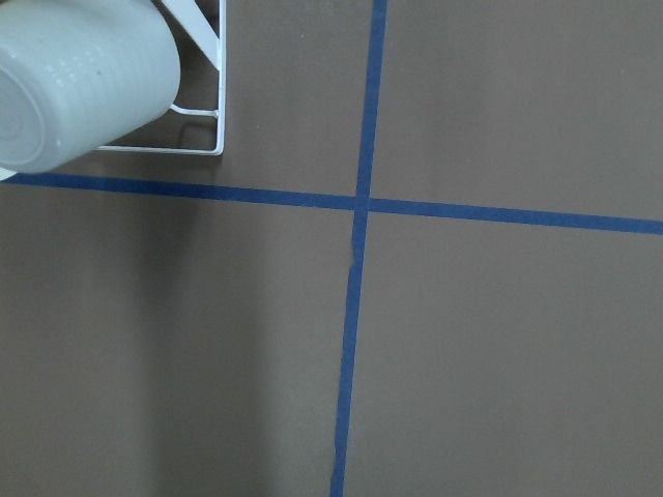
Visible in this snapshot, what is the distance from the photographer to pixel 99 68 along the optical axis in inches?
7.73

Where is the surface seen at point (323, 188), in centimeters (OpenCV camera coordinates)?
(-0.6, -4.1, 34.0)

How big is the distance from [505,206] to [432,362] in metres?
0.125

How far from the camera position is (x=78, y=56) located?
7.41 inches

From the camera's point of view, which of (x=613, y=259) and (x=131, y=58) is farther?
(x=613, y=259)

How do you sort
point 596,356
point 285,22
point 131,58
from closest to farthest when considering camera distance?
point 131,58 → point 285,22 → point 596,356

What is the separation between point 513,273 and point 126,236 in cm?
27.9

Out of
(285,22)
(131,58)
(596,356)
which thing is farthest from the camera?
(596,356)

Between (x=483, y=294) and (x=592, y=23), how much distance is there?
0.668 ft

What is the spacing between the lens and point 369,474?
1.184 feet

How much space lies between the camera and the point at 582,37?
0.332 metres

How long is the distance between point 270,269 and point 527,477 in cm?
25.0

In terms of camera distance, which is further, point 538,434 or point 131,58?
point 538,434

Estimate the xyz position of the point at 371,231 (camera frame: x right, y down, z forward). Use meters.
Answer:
(0.028, -0.011, 0.343)

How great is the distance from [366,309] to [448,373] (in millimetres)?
78

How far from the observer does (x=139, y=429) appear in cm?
35.6

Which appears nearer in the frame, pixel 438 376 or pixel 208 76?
pixel 208 76

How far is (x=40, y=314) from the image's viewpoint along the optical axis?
34.7cm

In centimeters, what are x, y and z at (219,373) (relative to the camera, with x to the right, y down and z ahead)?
(-8.4, 9.3, 35.3)

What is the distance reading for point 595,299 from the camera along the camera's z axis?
34.9cm

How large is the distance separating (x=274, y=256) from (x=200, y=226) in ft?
0.185

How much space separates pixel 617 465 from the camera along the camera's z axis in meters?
0.361

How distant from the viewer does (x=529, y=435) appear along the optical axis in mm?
359
